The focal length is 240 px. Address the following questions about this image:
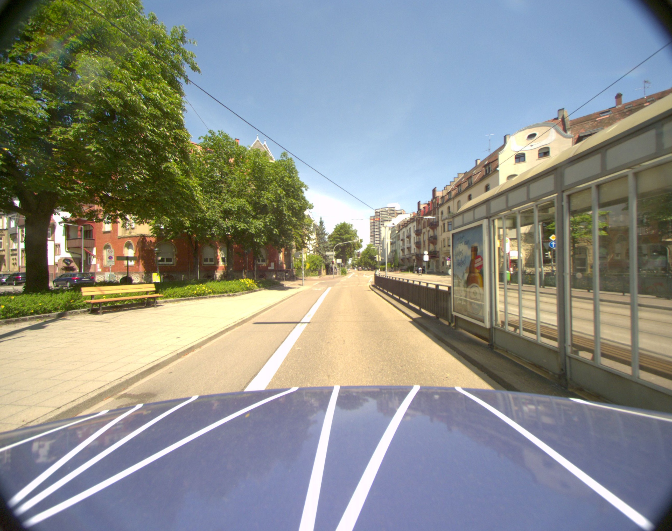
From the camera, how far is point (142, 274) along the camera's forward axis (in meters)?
24.8

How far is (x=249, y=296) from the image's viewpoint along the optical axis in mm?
13693

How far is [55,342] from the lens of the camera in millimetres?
5231

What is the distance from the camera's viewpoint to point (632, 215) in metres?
1.96

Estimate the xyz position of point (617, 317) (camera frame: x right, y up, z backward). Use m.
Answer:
(8.67, -1.51, -7.29)

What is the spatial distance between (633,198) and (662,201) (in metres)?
0.18

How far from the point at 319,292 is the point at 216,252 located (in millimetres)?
19208

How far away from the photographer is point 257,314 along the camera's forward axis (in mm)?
8718

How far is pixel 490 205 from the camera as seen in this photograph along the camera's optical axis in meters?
3.84

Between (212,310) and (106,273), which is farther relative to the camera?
(106,273)

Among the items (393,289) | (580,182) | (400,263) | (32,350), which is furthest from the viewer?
(400,263)

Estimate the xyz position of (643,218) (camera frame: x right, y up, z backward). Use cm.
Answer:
(261, 43, -201)

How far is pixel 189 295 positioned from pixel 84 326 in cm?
419

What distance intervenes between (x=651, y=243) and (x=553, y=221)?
1021 millimetres

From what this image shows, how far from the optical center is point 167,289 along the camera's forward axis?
438 inches

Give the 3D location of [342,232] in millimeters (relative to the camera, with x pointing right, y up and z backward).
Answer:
(1293, 8190, -54337)

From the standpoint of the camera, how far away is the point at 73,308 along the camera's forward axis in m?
7.27

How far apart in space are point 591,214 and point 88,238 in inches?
2106

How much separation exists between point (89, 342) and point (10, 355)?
3.35ft

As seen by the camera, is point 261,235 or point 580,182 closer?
point 580,182

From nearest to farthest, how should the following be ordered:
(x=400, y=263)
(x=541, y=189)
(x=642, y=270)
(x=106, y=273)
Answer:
1. (x=642, y=270)
2. (x=541, y=189)
3. (x=106, y=273)
4. (x=400, y=263)

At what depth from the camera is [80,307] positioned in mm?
7511

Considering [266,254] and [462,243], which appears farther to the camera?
[266,254]
